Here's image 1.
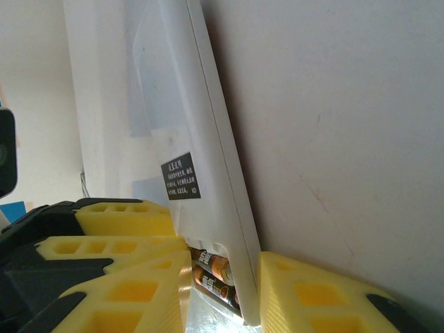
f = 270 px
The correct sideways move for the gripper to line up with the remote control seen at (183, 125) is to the left.
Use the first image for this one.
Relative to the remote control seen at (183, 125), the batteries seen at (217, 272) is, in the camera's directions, 1.3 centimetres to the right, 5.5 centimetres down and 0.2 centimetres back.
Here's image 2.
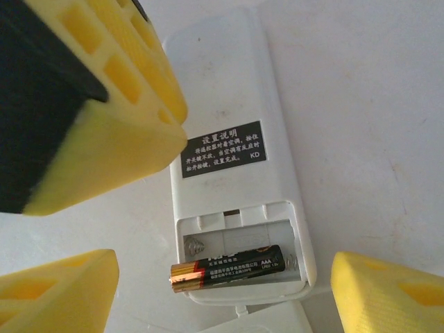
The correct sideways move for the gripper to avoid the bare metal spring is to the right.
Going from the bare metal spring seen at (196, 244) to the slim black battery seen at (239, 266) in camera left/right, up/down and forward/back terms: 1.7 centimetres to the right, 0.5 centimetres down and 1.2 centimetres back.
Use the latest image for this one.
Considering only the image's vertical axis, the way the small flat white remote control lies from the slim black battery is up.
